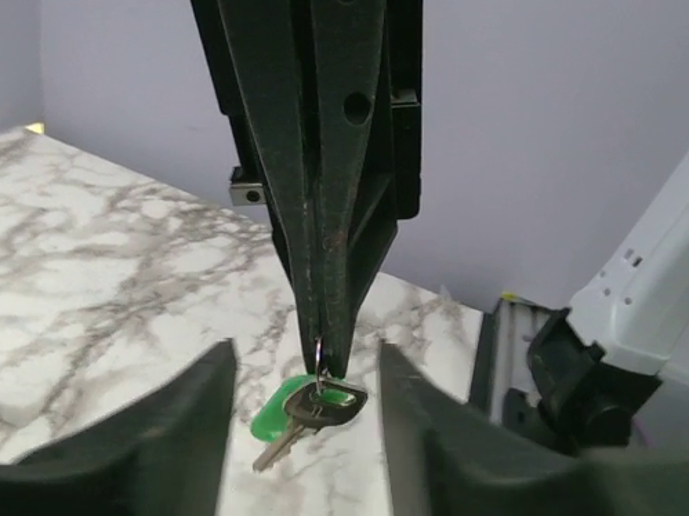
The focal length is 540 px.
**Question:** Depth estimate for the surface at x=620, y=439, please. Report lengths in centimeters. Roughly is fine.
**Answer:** 39 centimeters

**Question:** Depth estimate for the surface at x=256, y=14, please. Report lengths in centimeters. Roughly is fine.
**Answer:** 16 centimeters

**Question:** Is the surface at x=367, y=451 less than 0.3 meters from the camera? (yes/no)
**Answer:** no

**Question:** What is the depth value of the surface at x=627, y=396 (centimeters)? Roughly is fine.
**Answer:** 39 centimeters

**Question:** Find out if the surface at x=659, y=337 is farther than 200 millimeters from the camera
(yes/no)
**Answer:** yes

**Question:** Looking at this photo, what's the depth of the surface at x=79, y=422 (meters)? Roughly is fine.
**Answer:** 0.38 meters

